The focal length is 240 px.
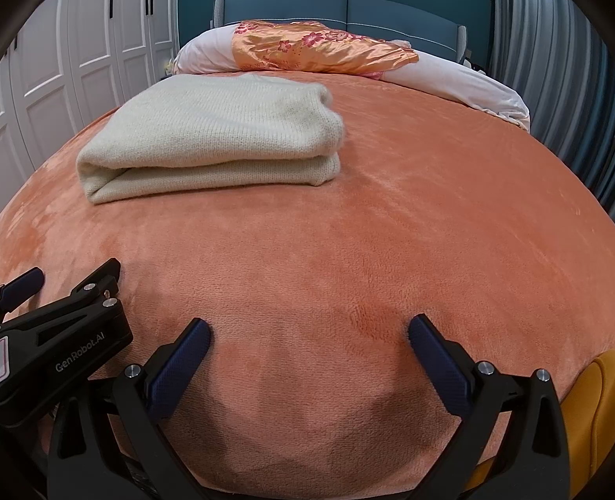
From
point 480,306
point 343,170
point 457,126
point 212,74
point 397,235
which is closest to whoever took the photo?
point 480,306

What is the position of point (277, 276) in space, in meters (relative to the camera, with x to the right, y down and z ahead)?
(-0.015, 0.013, 0.123)

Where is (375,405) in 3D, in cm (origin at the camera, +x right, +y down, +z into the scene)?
(2.8, 6.5, 8.3)

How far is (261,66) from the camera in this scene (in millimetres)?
759

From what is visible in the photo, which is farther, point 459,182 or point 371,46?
point 371,46

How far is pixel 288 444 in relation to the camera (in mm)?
72

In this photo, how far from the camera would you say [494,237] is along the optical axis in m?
0.151

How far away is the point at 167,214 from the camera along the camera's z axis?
15.0cm

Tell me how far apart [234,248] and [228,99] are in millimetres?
136

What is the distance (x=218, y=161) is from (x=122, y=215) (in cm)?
9.2

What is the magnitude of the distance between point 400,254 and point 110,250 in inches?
7.51

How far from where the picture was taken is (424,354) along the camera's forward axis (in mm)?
86

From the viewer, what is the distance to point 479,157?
0.267 metres

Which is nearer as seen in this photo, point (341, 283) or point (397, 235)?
point (341, 283)

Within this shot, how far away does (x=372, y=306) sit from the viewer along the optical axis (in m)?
0.113

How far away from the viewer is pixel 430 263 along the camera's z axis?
0.435ft

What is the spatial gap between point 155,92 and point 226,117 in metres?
0.105
